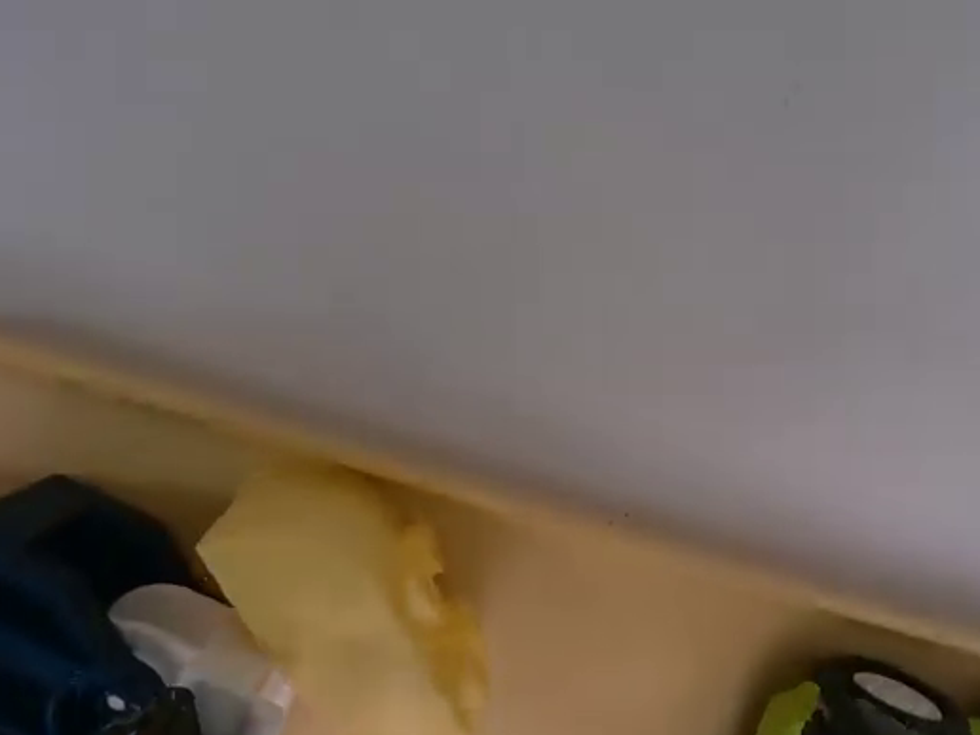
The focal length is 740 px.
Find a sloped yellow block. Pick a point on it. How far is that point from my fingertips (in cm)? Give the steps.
Where the fingertips would meet: at (500, 732), depth ≈ 9.5 cm
Sloped yellow block: at (325, 574), depth ≈ 11.3 cm
Forward = object depth - fingertip depth = 11.3 - 9.5 = 1.8 cm
Right of the fingertips ≈ -2.7 cm
Down from the fingertips ≈ -1.7 cm
Total distance = √(forward² + right² + down²) = √(1.8² + (-2.7)² + (-1.7)²) = 3.7 cm
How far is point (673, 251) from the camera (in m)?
0.134
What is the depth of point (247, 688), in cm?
11.2
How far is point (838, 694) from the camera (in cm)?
14.5
